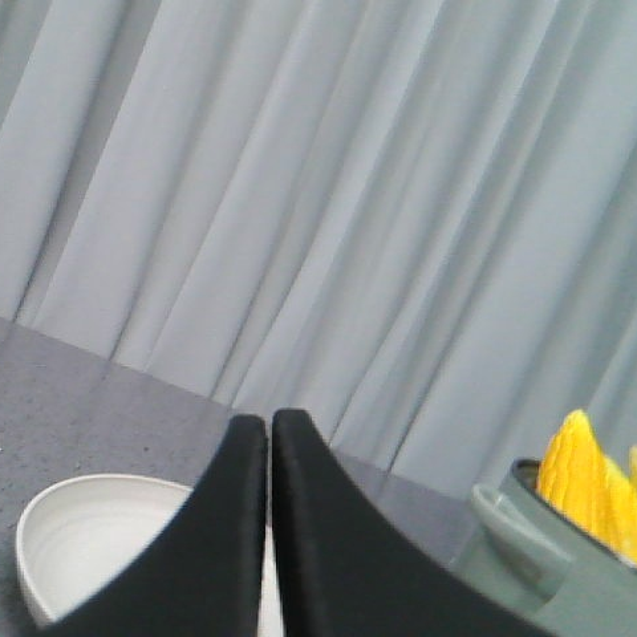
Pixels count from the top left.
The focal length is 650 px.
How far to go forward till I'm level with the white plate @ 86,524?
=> roughly 215 mm
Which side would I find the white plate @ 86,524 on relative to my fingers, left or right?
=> left
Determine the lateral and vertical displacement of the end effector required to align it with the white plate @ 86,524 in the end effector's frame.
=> left 102 mm, down 202 mm
